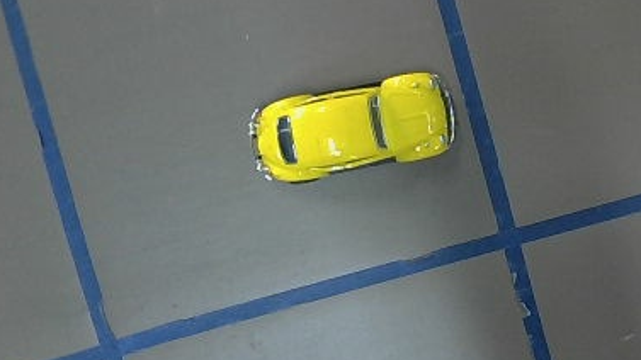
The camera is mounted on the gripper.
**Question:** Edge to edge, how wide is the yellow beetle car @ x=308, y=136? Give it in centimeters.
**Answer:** roughly 4.1 cm

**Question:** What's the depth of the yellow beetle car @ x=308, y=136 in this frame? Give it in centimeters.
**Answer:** roughly 42.3 cm

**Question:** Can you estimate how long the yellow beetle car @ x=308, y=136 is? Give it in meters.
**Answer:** roughly 0.113 m

